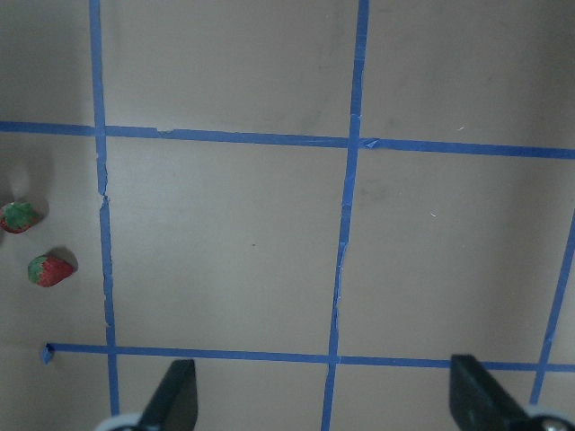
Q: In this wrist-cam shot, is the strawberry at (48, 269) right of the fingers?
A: No
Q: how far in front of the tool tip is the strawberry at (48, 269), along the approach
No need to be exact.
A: About 0.24 metres, forward only.
